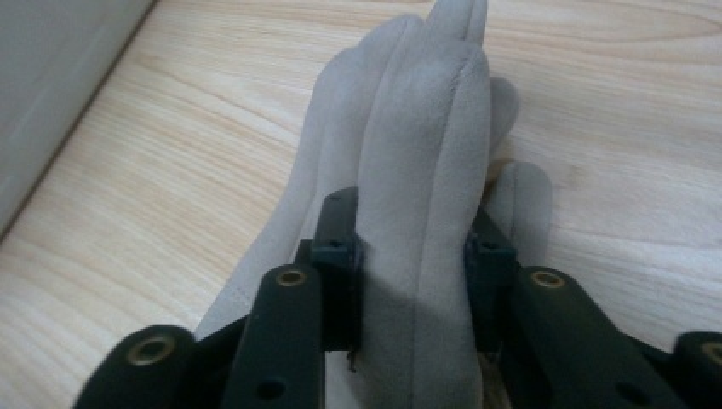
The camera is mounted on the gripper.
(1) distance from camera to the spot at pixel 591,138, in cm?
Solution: Looks like 11.7 centimeters.
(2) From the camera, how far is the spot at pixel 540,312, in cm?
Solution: 6.1 centimeters from the camera.
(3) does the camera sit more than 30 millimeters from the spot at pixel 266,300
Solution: Yes
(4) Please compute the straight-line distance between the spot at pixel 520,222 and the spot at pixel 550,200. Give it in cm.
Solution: ~1.8 centimeters
